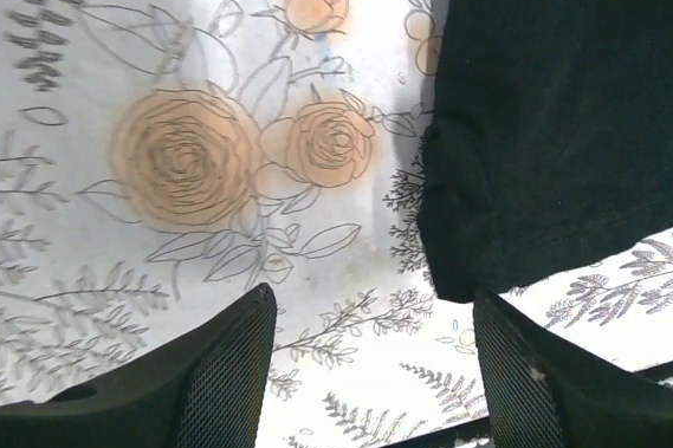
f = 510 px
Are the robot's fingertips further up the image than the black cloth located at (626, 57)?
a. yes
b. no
b.

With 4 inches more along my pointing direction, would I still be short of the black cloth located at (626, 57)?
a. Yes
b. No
b.

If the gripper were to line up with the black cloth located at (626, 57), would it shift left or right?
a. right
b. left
a.

